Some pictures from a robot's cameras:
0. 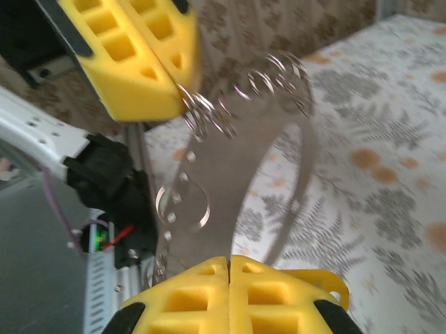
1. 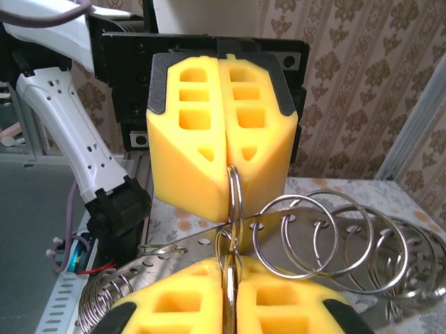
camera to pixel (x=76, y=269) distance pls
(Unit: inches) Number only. 17.6
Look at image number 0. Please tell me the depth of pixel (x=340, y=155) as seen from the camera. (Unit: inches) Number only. 16.6
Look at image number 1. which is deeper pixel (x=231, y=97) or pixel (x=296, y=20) pixel (x=296, y=20)
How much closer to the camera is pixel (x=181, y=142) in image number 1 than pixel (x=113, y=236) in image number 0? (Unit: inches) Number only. 14.6
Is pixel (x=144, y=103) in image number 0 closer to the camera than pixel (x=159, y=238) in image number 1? Yes.
